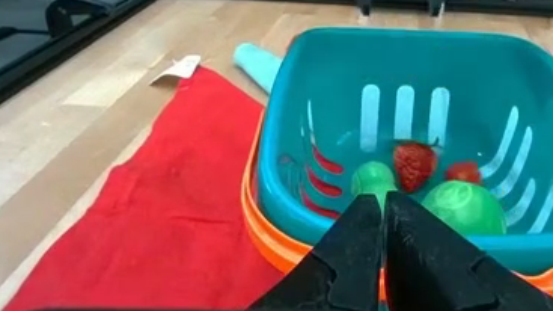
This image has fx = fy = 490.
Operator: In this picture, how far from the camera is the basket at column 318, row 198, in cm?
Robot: Approximately 32 centimeters.
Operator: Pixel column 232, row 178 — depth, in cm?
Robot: Approximately 35 centimeters.
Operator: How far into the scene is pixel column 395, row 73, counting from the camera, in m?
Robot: Approximately 0.36 meters.
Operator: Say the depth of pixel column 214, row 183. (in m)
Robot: Approximately 0.34 meters.
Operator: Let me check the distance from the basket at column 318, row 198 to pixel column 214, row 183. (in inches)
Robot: Approximately 3 inches.
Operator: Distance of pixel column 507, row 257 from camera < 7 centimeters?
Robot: No.
